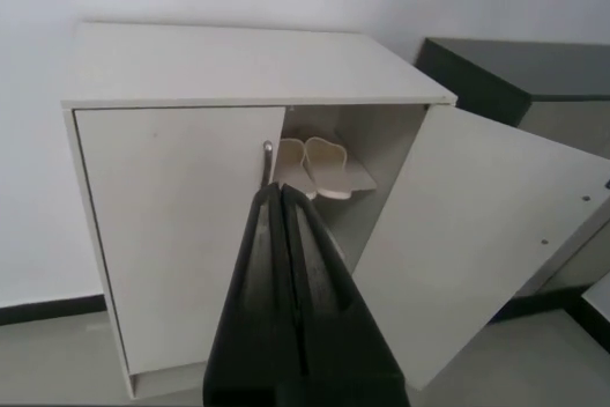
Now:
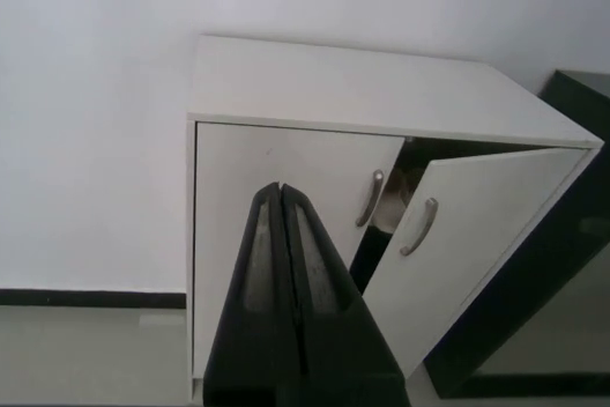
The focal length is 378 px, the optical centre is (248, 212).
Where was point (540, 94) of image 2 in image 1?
[414, 60]
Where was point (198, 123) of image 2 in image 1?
[75, 110]
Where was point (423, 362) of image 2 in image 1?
hidden
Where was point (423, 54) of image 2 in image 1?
[308, 30]
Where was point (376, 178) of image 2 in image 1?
[266, 149]
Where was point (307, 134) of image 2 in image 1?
[191, 112]
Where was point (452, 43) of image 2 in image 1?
[332, 18]
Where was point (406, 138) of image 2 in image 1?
[287, 107]
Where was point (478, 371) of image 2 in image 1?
hidden
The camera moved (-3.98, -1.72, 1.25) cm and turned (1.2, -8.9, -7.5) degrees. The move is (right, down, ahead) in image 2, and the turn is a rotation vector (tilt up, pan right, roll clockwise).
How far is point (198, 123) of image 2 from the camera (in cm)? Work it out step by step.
In image 1: (75, 110)
Lens distortion: small
With the camera's turn undone = (75, 110) rotated by (-1.2, 8.9, 7.5) degrees = (155, 107)
Disparity in x = 155 − 198 = -43 px
Pixels from centre = 155 − 248 = -93 px
Depth = (focal length × move right − pixels from centre × move ahead) ÷ disparity = (378 × (-3.98) − (-93) × 1.25) ÷ (-43) = (-1504.44 − (-116.25)) ÷ (-43) = -1388.19 ÷ (-43) = 32.3 cm
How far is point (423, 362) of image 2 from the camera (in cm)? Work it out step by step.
In image 1: hidden, so can't triangulate
Depth by eye ≈ 84.6 cm
